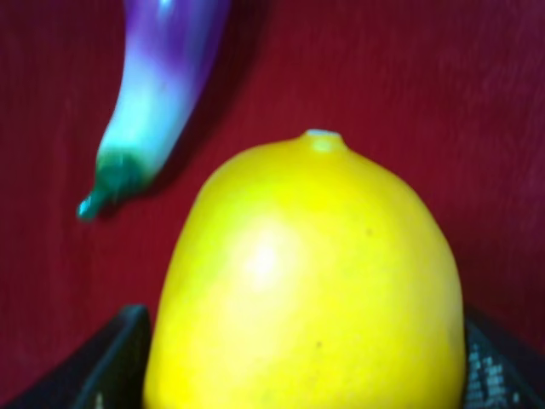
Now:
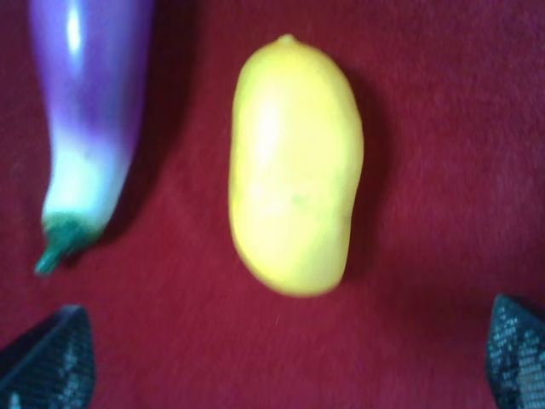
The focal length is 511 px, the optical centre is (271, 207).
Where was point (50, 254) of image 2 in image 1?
[97, 196]
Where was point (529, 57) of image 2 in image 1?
out of view
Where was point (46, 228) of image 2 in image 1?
[100, 165]
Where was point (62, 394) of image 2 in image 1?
on the gripper
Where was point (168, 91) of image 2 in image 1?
[238, 45]
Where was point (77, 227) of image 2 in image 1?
[134, 168]
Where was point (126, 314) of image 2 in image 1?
[159, 275]
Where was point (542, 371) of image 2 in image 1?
on the gripper
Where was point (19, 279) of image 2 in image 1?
[50, 223]
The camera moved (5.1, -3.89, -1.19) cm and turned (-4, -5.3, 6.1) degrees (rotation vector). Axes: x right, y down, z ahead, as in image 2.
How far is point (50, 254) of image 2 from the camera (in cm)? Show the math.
In image 1: (97, 196)
Lens distortion: small
With the camera's turn undone = (97, 196) rotated by (4, 5.3, -6.1) degrees = (146, 177)
Disparity in x = 146 - 50 = 96 px
Pixels from centre = 146 - 271 = -125 px
Depth = (focal length * move right - pixels from centre * move ahead) / disparity = (511 * 5.1 - (-125) * (-1.19)) / 96 = (2606.1 - 148.75) / 96 = 2457.35 / 96 = 25.6 cm
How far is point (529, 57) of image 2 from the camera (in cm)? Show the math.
In image 1: out of view, so can't triangulate
Depth: about 27.3 cm
